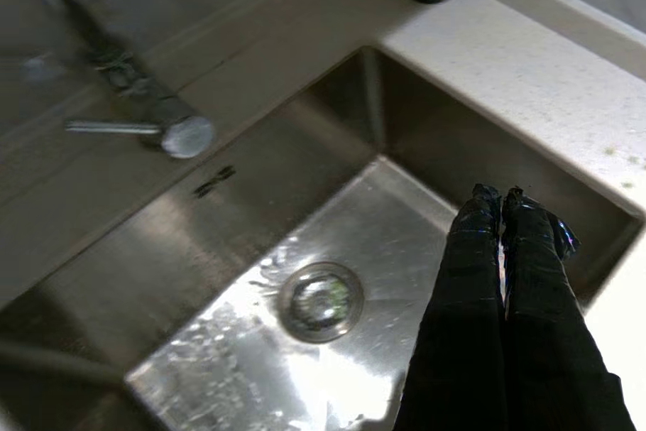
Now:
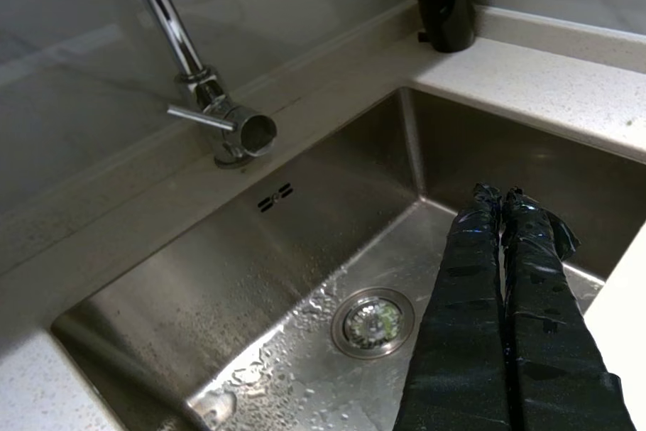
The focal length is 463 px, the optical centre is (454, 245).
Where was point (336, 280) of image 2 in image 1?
[284, 249]
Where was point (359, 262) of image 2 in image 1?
[309, 230]
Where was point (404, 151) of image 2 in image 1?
[364, 116]
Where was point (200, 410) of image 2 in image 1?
[141, 385]
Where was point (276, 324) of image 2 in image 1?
[220, 297]
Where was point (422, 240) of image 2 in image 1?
[378, 209]
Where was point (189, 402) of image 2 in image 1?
[130, 377]
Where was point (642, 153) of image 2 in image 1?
[615, 194]
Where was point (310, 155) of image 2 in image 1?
[254, 137]
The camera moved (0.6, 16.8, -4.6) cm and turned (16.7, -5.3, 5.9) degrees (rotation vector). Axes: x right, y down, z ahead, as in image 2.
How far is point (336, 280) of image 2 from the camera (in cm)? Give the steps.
Match in image 1: (284, 249)
Lens distortion: small
Without the rotation = (284, 249) rotated by (-16.7, 5.3, -5.9) degrees = (332, 402)
Parallax in y = 402 - 280 = 122 px
Pixels from centre = 402 - 245 = 157 px
Depth = (focal length · move down - pixels from centre · move ahead) / parallax = (463 · 16.8 - 157 · (-4.6)) / 122 = (7778.4 - (-722.2)) / 122 = 8500.6 / 122 = 69.7 cm
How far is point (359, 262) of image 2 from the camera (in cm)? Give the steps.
Match in image 1: (309, 230)
Lens distortion: small
Without the rotation = (309, 230) rotated by (-16.7, 5.3, -5.9) degrees = (357, 380)
Parallax in y = 380 - 262 = 118 px
Pixels from centre = 380 - 245 = 135 px
Depth = (focal length · move down - pixels from centre · move ahead) / parallax = (463 · 16.8 - 135 · (-4.6)) / 118 = (7778.4 - (-621)) / 118 = 8399.4 / 118 = 71.2 cm
